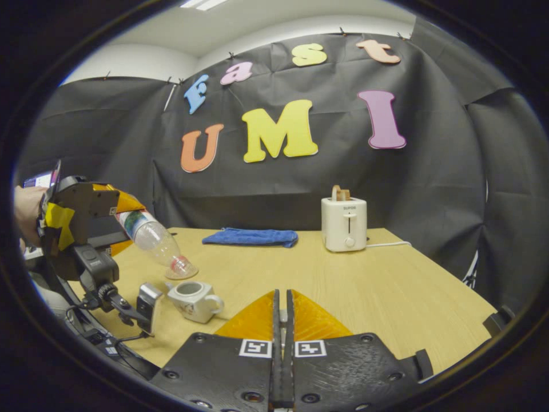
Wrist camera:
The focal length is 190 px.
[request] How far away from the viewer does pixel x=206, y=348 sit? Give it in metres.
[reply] Around 0.055 metres.
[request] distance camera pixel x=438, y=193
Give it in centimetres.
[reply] Looks like 55.7 centimetres.
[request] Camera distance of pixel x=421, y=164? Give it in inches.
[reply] Approximately 22.7 inches.
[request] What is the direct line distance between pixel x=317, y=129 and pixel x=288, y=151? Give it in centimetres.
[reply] It comes to 17.2 centimetres.
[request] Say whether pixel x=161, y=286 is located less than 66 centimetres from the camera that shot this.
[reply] yep
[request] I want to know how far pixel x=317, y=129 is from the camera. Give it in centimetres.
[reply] About 74.3 centimetres from the camera.
